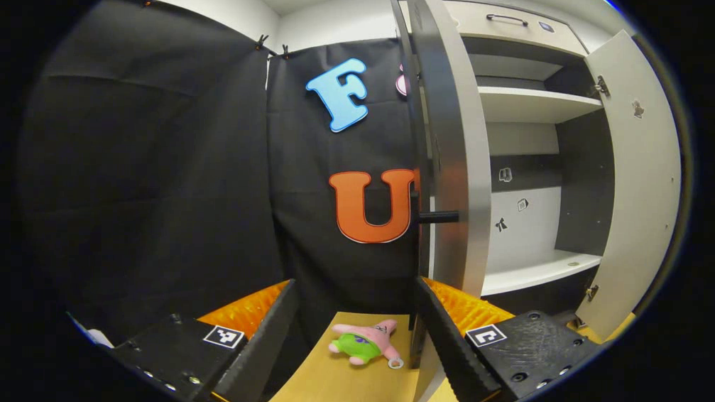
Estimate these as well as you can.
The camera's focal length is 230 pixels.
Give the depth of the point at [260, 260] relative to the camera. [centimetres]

80.4

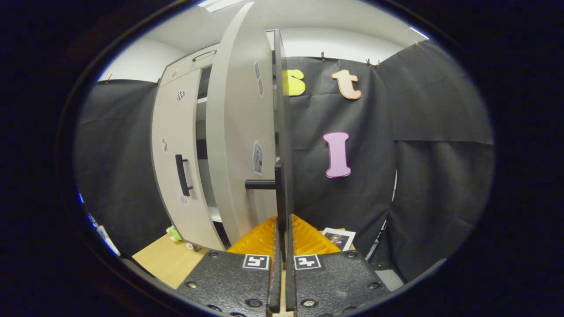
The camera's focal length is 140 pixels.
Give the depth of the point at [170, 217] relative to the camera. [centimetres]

43.8

